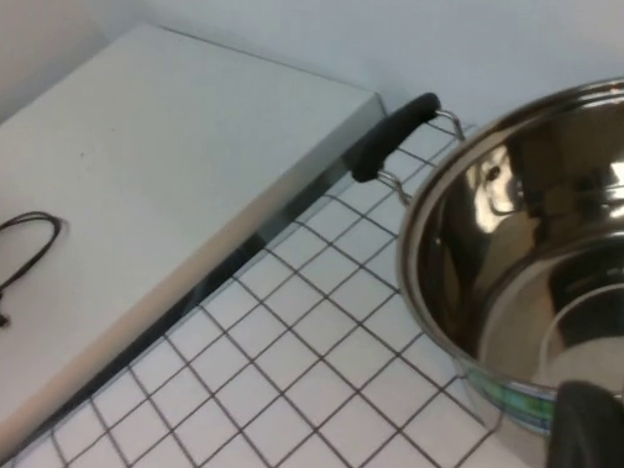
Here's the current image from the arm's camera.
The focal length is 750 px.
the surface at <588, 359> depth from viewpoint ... 49.3 centimetres
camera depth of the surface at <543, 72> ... 59.3 centimetres
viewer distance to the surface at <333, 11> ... 77.7 centimetres
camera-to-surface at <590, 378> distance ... 48.4 centimetres
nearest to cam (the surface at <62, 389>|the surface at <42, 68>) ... the surface at <62, 389>
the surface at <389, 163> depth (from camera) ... 71.4 centimetres
